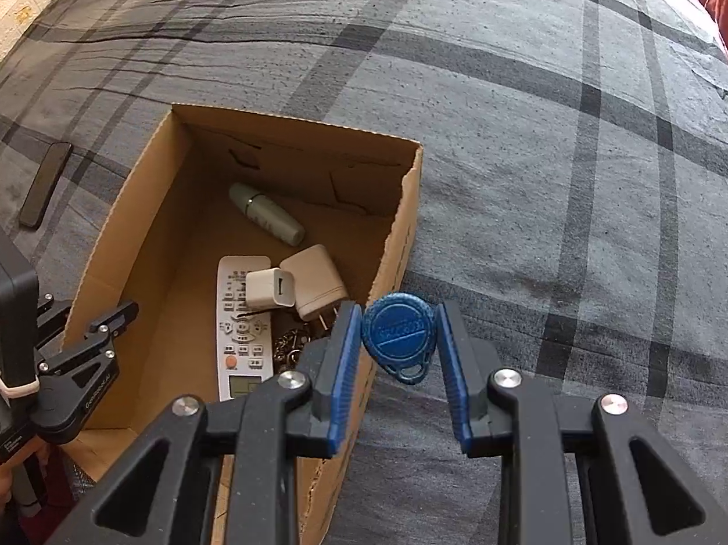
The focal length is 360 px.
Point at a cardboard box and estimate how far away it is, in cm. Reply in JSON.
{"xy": [348, 185], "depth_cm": 29.0}
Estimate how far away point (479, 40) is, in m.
0.426
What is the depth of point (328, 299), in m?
0.264
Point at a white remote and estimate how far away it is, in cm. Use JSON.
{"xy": [242, 334], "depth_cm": 25.9}
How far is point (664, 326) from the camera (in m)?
0.268
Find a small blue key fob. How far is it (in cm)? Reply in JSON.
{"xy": [397, 331], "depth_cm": 12.0}
